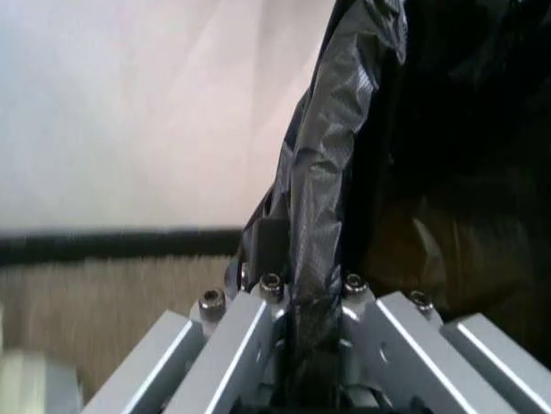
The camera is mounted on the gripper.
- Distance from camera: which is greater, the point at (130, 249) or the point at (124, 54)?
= point at (130, 249)
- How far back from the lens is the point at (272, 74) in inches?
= 15.4
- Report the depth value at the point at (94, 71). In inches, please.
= 13.1
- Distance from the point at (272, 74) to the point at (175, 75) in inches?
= 4.8
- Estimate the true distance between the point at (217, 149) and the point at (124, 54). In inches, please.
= 5.8
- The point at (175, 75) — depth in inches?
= 14.1
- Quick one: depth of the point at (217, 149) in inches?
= 16.9
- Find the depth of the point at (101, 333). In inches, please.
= 16.1
